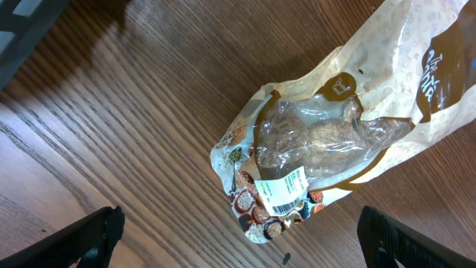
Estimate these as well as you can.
Prompt: From the gripper, is the snack bag located at 328,126 toward the right or left edge of the image?
Response: right

Prompt: Express, in the camera's frame, the shift needed to bring the snack bag located at 328,126 to the location of the white barcode sticker located at 283,192: left/right, up/down, forward/back. Answer in centimetres.
Response: left: 2.8 cm, down: 4.9 cm, forward: 1.5 cm

